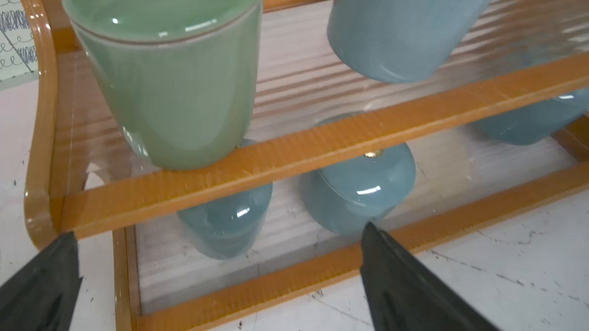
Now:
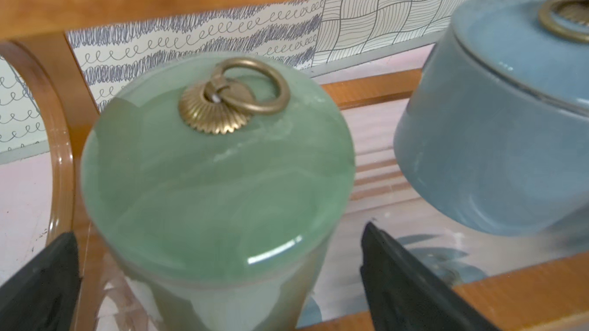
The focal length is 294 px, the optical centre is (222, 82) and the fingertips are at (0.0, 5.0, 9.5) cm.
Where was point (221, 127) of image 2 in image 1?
out of view
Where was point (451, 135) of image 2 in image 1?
[364, 4]
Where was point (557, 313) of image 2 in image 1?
[424, 121]
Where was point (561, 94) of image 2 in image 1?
out of view
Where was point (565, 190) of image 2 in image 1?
[436, 34]
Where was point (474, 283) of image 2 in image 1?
[372, 111]
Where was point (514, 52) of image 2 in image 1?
out of view
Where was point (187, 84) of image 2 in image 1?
out of view
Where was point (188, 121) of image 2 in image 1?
out of view
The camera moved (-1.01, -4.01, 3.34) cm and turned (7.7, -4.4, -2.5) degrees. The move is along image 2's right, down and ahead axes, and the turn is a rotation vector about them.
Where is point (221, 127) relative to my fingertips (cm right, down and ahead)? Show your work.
Match in image 1: out of view, so can't triangulate
Estimated depth ≈ 7.8 cm
Right of the camera = (x - centre x) * depth / focal length = (221 - 222) * 7.8 / 294 = 0.0 cm
Down from the camera = (y - centre y) * depth / focal length = (127 - 82) * 7.8 / 294 = 1.2 cm
From the fingertips = (right, down, depth) - fingertips = (0.0, 1.2, 7.8) - (0.0, 5.0, 9.5) = (0.0, -3.8, -1.7) cm
Would closing now pinch that exact spot? no
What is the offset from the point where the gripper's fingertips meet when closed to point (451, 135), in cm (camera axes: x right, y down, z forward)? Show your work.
Match in image 1: (364, 4)
Lens distortion: small, but non-square pixels can throw off triangulation
Estimated depth ≈ 13.3 cm
Right of the camera ≈ 10.4 cm
Down from the camera ≈ 2.2 cm
From the fingertips = (right, down, depth) - fingertips = (10.4, 2.2, 13.3) - (0.0, 5.0, 9.5) = (10.4, -2.8, 3.8) cm
Would closing now pinch that exact spot? no
